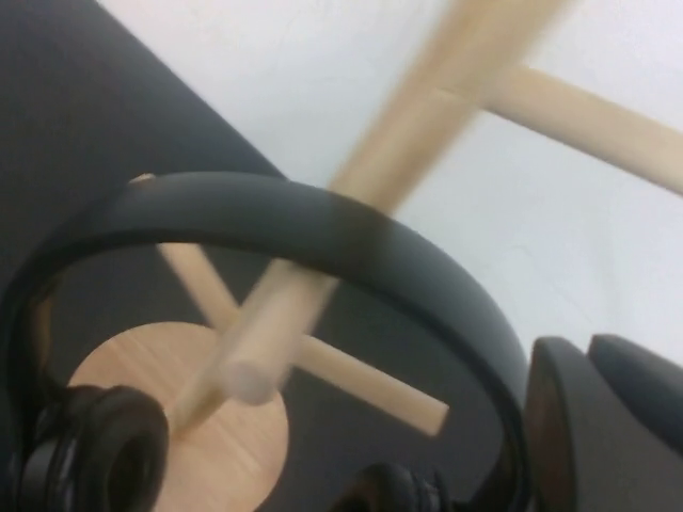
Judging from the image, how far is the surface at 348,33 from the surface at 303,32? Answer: ~42 millimeters
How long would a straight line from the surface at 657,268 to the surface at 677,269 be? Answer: ~11 millimeters
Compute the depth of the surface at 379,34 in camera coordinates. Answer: ~471 millimeters
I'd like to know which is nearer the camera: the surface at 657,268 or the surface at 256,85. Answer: The surface at 657,268
